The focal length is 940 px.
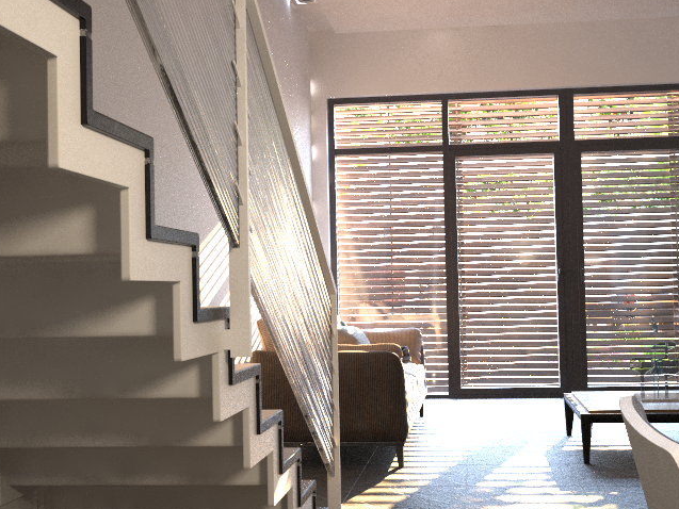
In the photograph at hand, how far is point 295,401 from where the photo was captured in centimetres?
559

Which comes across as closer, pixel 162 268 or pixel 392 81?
pixel 162 268

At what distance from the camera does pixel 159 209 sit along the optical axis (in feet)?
15.2

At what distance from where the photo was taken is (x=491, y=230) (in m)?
8.97

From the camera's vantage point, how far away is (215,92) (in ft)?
7.03

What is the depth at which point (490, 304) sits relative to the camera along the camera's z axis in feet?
29.4

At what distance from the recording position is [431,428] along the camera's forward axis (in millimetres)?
7038

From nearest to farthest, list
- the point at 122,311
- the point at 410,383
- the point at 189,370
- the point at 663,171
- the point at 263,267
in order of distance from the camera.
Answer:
the point at 122,311 < the point at 189,370 < the point at 263,267 < the point at 410,383 < the point at 663,171

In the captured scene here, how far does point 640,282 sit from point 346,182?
2944mm

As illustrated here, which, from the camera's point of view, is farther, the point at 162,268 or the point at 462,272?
the point at 462,272

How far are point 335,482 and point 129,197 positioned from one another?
2295 mm

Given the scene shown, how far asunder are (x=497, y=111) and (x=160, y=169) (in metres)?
5.04

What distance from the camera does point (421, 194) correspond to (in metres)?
9.08

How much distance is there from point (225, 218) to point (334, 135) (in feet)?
23.0

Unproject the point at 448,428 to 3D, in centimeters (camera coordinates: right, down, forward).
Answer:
(81, 130, 701)

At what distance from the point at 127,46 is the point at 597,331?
5.89 m

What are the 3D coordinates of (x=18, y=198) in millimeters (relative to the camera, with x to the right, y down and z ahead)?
(-612, -107, 1828)

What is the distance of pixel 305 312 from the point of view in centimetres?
318

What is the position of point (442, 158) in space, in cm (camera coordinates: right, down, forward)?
(100, -93, 906)

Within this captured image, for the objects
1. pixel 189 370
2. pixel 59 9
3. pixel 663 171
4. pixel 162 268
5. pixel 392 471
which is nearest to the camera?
pixel 59 9

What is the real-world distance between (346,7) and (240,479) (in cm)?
572

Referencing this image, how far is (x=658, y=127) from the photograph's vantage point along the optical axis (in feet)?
28.8

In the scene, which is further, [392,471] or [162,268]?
[392,471]
